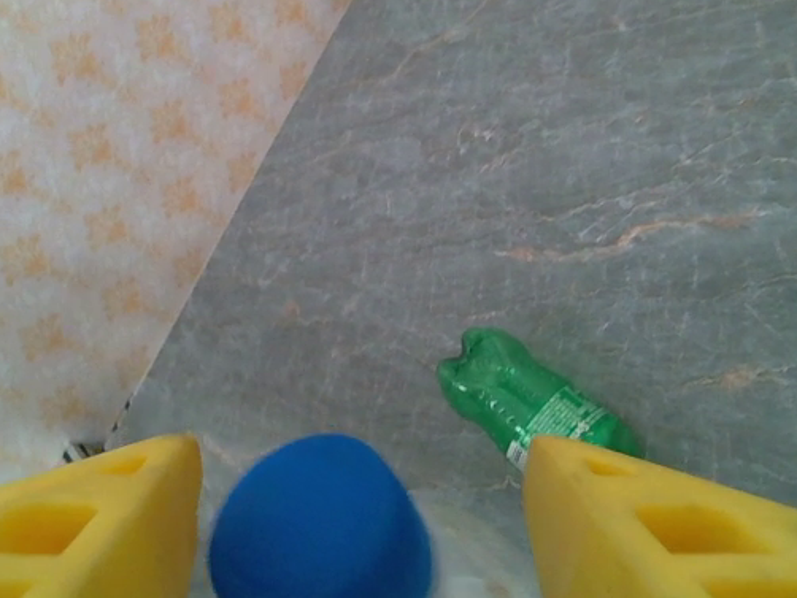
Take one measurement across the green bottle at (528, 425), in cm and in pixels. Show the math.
Real size ≈ 5.7 cm
Edge pixels: (506, 455), (565, 379)
Size in the image = √((565 − 506)² + (455 − 379)²) = 96 px
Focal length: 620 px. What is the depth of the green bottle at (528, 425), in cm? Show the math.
Depth = focal length × real size / size in the image = 620 × 5.7 / 96 = 36.8 cm
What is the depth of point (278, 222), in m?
0.672
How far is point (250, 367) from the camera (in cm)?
60.4
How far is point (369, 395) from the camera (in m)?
0.503
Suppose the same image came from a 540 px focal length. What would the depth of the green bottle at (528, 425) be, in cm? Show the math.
Depth = focal length × real size / size in the image = 540 × 5.7 / 96 = 32.1 cm
